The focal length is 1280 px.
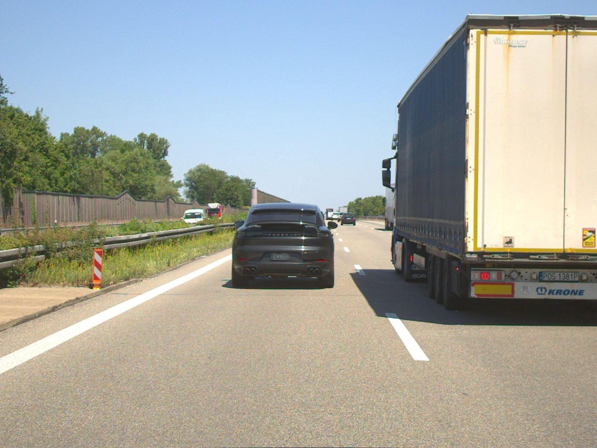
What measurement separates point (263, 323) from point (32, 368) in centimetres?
533

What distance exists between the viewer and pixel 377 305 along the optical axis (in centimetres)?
2005

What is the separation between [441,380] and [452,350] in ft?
8.23

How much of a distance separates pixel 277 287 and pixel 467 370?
12846 millimetres

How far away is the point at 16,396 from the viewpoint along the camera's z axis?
397 inches

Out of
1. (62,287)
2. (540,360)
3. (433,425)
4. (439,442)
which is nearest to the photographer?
(439,442)

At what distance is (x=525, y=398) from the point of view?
33.5 ft

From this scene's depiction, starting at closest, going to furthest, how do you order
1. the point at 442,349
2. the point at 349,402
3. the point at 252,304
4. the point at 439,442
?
the point at 439,442 → the point at 349,402 → the point at 442,349 → the point at 252,304

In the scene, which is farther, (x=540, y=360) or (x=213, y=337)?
(x=213, y=337)

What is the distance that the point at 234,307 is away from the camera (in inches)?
760

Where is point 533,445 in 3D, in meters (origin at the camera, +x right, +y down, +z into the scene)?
(1.49, 1.40, 8.13)

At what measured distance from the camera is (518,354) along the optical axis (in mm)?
13292

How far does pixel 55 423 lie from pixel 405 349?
5516 mm

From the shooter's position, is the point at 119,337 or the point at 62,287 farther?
the point at 62,287

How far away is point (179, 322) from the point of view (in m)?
16.7

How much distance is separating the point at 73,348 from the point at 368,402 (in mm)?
4545

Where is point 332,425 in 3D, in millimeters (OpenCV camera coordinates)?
(238, 1396, 8903)

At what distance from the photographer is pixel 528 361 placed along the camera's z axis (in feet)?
41.9

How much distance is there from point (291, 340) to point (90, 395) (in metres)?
4.50

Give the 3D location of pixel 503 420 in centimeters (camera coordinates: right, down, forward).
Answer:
(149, 141, 927)

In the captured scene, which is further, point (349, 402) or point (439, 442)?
point (349, 402)

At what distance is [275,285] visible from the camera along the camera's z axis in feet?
82.8

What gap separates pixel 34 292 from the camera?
806 inches
